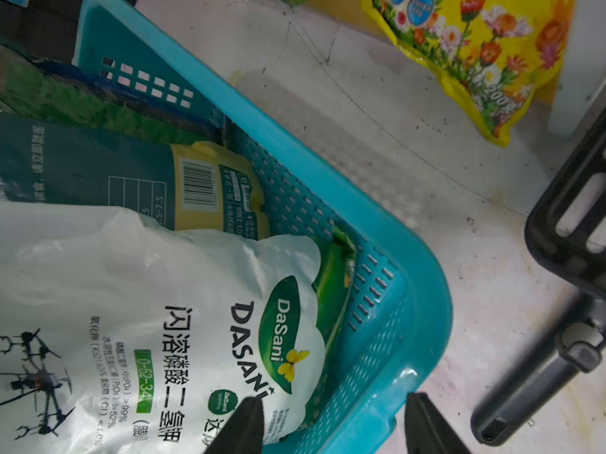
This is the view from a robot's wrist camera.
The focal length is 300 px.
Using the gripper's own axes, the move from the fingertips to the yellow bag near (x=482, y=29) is 3in right, 4in up and 4in forward.
